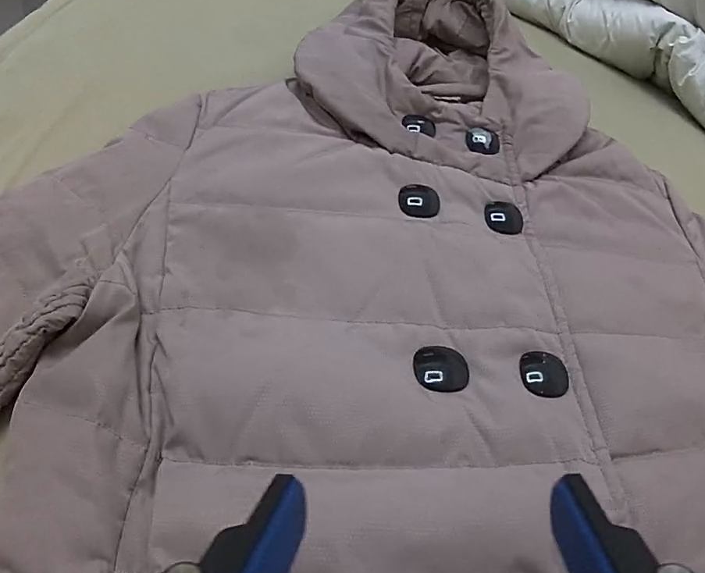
farther of the taupe hooded puffer coat located at column 346, row 300 and the rolled white duvet located at column 697, row 73 = rolled white duvet
the taupe hooded puffer coat located at column 346, row 300 to the surface at column 389, row 256 straight line (mm) = 37
the surface at column 165, row 28/the surface at column 348, row 166 closer to camera = surface at column 348, row 166
depth at the surface at column 608, row 451 (mm) = 176
